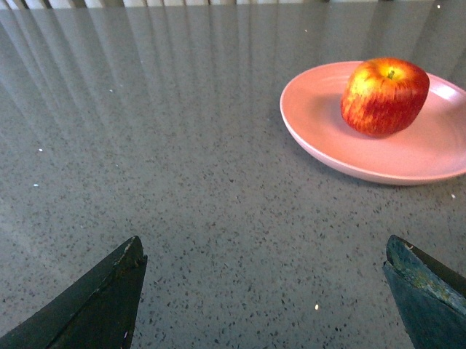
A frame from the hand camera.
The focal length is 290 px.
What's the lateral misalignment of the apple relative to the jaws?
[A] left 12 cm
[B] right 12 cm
B
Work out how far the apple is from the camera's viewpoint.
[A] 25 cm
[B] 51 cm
A
